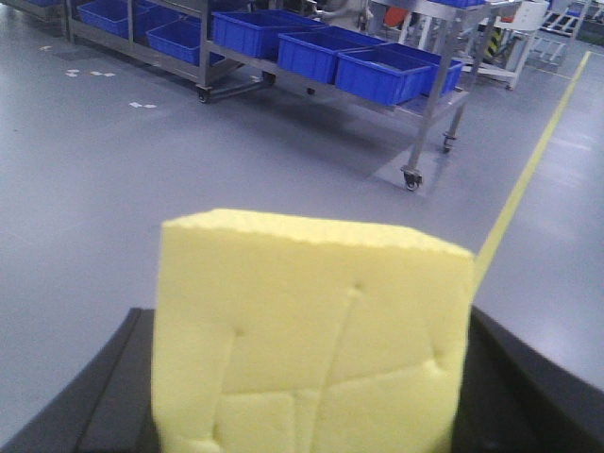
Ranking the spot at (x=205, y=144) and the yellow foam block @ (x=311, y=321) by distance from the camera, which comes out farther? The spot at (x=205, y=144)
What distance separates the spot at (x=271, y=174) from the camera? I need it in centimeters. 229.2 centimeters
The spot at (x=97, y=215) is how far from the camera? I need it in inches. 71.2 inches
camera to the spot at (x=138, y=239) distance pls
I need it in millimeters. 1718 millimeters
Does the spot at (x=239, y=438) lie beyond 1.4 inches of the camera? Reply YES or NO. YES
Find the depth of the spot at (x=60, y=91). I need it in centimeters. 277.1 centimeters
